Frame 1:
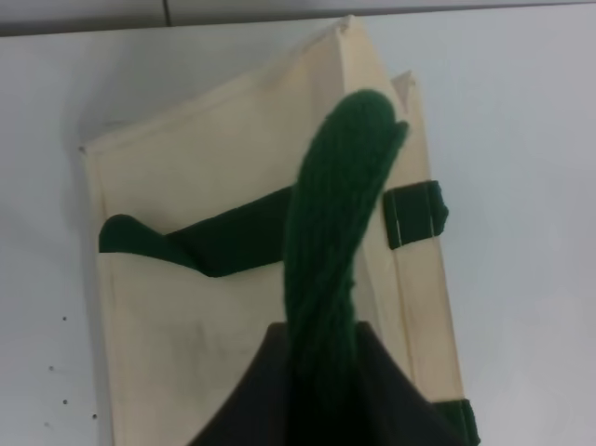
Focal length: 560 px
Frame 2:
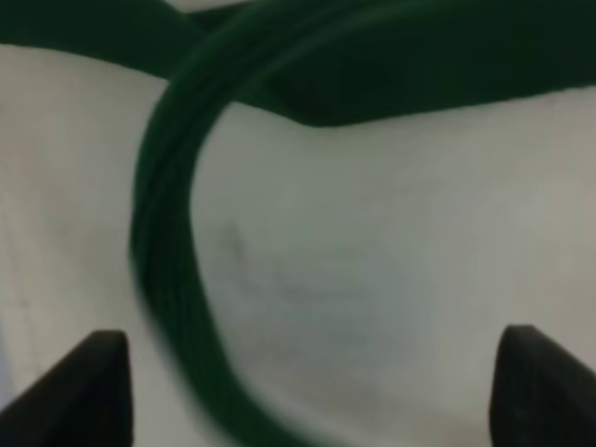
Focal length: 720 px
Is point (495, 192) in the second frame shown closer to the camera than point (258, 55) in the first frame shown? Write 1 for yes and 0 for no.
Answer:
1
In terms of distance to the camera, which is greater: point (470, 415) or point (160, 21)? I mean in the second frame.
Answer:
point (470, 415)
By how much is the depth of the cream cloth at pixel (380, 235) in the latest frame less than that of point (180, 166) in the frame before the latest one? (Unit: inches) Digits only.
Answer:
6.7
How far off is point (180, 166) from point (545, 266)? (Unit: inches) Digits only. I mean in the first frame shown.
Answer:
12.2
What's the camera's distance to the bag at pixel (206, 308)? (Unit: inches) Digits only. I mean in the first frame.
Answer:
16.6
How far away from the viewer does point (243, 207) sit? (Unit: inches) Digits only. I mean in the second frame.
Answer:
10.1
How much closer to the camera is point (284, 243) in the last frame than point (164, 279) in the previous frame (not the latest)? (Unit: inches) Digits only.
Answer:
6.5
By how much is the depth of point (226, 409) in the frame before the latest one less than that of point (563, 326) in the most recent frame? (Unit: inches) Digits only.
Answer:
7.3
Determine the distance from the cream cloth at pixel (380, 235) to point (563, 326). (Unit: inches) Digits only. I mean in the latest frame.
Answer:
3.0
